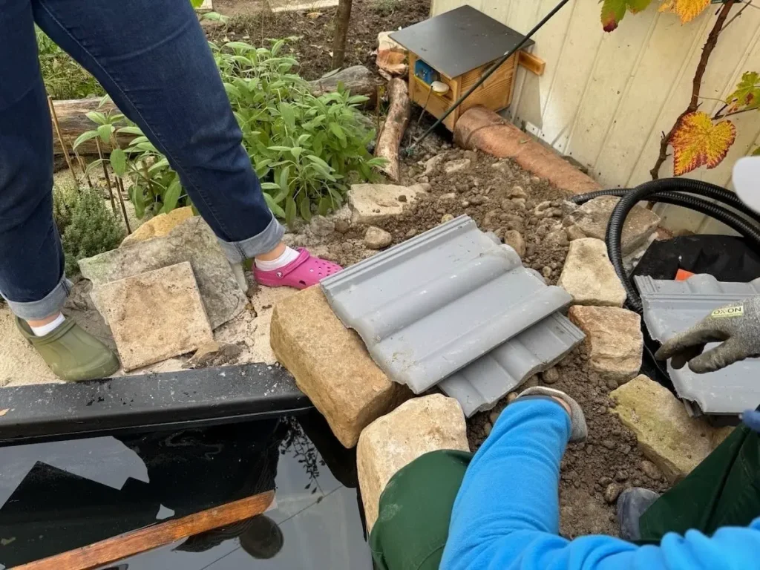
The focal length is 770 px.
What's the real length of the green rubber shoe at 72,352, longest dimension? Tell me briefly.
Answer: About 0.25 m.
How wide does the wooden nesting box at 461,61 measure? Tell me briefly.
Answer: Best guess: 0.38 m.
Would the green rubber shoe at 72,352 go between two walls 0.05 m apart? Return a boolean.
Answer: false
